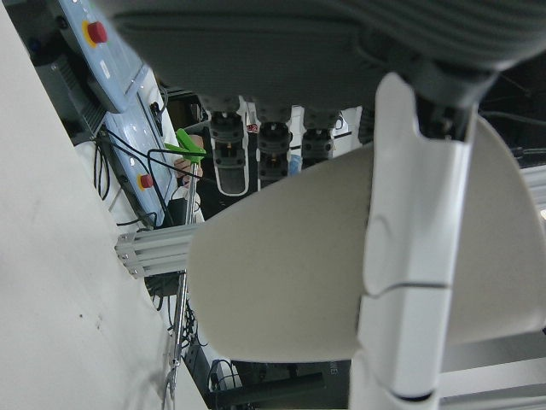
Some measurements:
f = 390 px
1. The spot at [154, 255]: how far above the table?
It's 5 centimeters up.
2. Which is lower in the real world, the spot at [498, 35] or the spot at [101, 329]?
It's the spot at [101, 329].
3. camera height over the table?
It's 27 centimeters up.
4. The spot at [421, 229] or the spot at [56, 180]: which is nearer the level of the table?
It's the spot at [56, 180].
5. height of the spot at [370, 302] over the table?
Its height is 29 centimeters.
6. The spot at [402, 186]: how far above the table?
It's 29 centimeters up.
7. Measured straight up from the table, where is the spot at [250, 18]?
Its height is 27 centimeters.
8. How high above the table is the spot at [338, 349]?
Its height is 28 centimeters.
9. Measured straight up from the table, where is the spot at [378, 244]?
It's 29 centimeters up.
